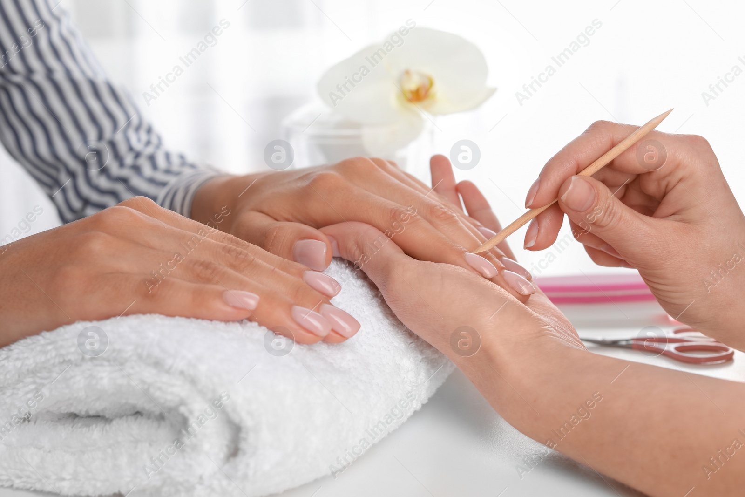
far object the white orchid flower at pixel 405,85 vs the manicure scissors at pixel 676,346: the white orchid flower
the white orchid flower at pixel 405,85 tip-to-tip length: 10.2 centimeters
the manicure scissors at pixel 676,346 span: 7.8 centimeters
